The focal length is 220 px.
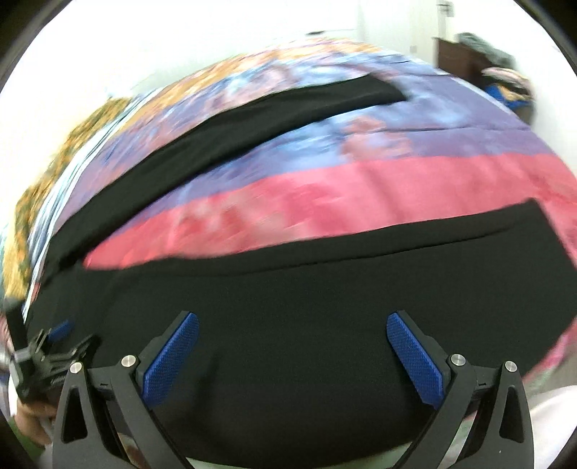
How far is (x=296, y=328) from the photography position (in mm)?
136

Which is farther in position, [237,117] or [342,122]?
[237,117]

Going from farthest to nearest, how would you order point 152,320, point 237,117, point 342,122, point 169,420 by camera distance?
point 237,117 → point 342,122 → point 152,320 → point 169,420

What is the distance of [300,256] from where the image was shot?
16.7 centimetres

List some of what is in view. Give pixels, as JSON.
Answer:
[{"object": "dark wooden cabinet", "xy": [462, 61]}]

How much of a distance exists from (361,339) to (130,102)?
1.85m

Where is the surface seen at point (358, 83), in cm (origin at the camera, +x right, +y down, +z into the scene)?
(13.1, -30.3, 31.6)

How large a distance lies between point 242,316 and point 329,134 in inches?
9.04

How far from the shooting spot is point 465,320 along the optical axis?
0.10 meters

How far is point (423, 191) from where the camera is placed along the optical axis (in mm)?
175

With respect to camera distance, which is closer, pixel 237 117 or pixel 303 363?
pixel 303 363

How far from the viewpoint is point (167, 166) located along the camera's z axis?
32.3 centimetres

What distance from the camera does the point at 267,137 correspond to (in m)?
0.28

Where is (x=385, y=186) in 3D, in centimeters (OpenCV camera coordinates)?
(8.9, -5.5, 18.7)

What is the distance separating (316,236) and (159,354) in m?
0.14

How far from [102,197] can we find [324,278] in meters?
0.50

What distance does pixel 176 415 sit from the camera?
110 mm

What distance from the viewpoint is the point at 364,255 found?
0.505 ft
